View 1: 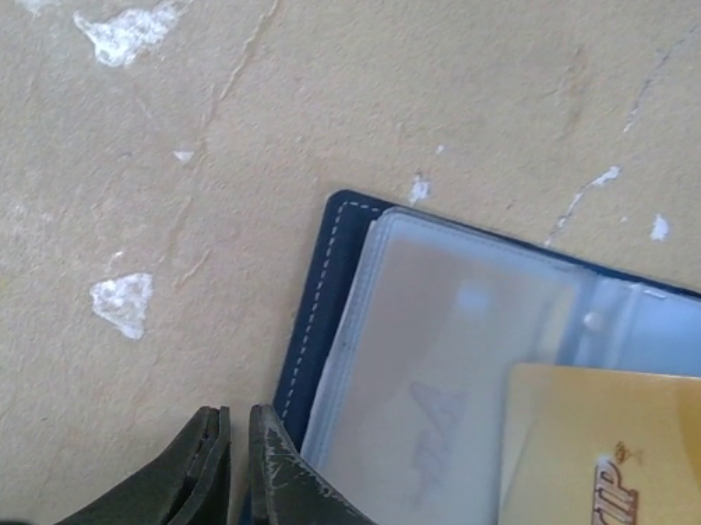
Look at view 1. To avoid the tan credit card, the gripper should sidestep left.
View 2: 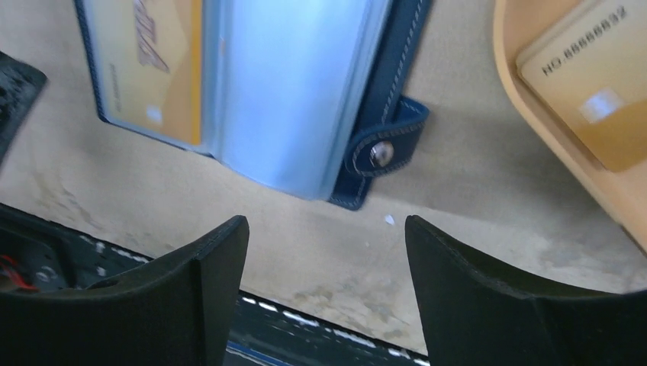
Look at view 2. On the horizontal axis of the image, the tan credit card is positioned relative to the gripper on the left.
